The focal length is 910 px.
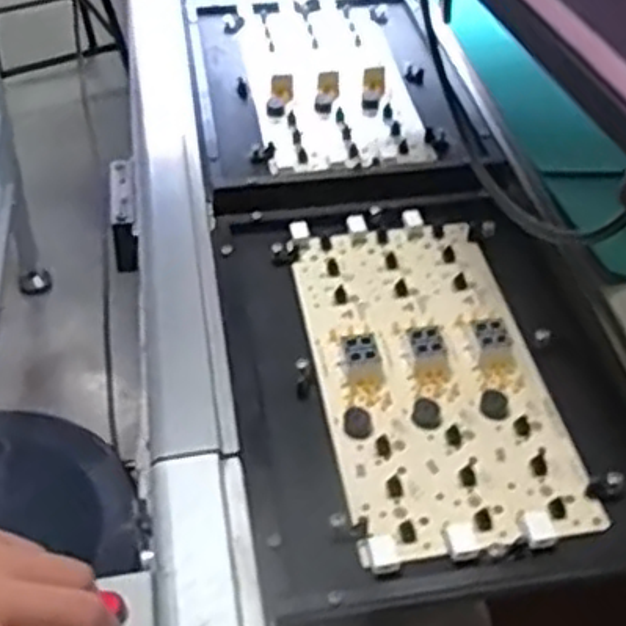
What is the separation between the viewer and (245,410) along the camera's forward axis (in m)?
0.528

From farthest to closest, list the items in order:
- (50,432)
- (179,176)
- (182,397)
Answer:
(50,432), (179,176), (182,397)

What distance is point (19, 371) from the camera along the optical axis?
5.116 ft

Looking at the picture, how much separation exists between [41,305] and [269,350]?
1.214 metres

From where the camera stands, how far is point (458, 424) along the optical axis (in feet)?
1.700

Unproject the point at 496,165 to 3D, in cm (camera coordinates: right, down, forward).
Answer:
(14.0, -11.3, 68.6)

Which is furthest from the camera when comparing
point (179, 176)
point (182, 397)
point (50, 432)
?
point (50, 432)

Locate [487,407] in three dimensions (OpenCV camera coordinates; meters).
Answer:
(0.101, 0.055, 0.525)

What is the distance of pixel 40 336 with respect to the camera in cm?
163.6

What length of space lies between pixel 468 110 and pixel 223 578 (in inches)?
17.35

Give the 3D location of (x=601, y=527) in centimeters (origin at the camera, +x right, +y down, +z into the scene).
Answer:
(15.2, 11.3, 47.6)

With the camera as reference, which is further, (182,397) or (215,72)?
(215,72)

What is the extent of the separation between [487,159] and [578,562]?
1.128 ft

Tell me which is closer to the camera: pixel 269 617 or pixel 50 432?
pixel 269 617

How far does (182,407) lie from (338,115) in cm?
33.6

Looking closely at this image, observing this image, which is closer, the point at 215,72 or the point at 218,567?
the point at 218,567

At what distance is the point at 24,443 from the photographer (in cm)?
91.0

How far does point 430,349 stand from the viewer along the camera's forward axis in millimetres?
544

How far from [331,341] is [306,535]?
0.143 meters

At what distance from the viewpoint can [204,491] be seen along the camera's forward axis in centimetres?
48.5

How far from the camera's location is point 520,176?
2.239 ft

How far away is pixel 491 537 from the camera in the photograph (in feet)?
1.523

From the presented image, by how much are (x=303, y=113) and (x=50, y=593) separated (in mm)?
496
